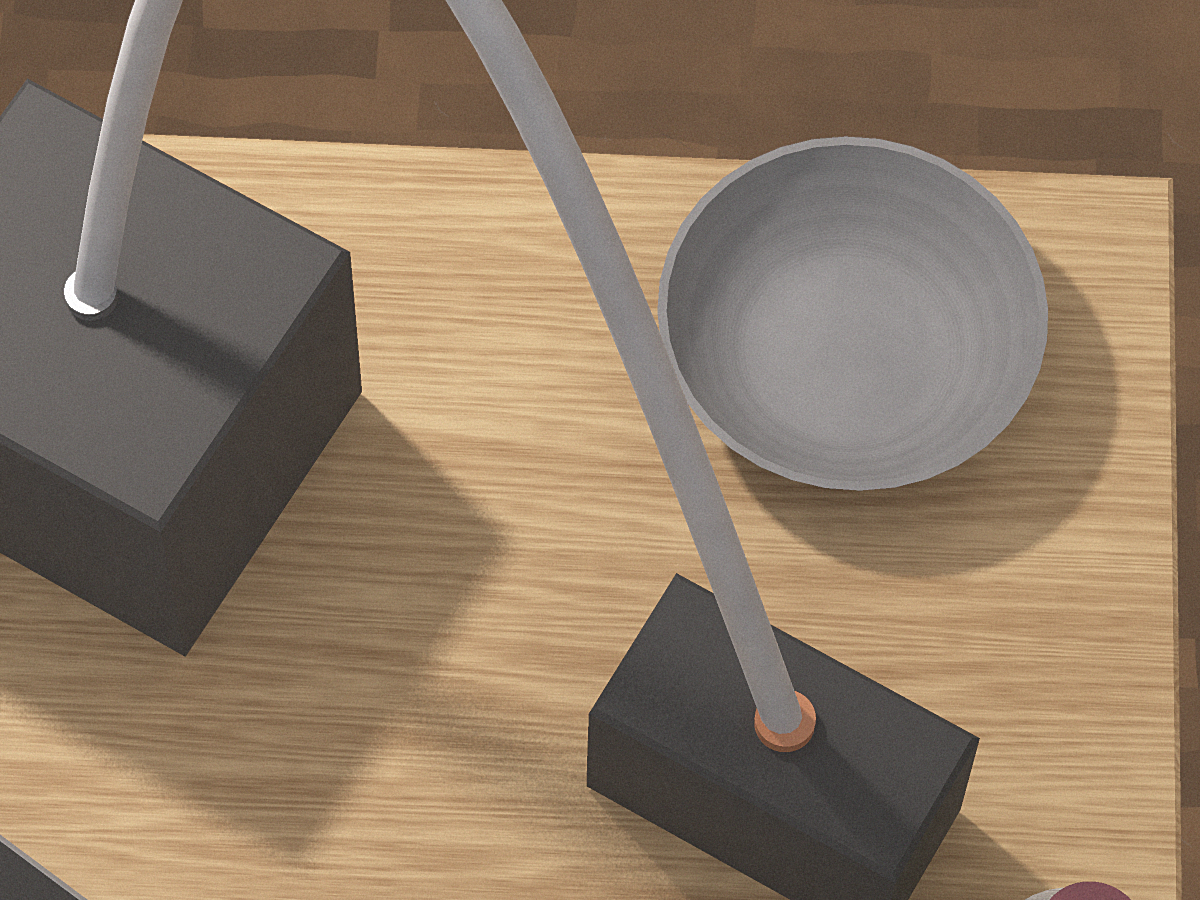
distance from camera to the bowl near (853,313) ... 1.47 m
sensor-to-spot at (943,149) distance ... 2.31 m
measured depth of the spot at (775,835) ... 1.35 m
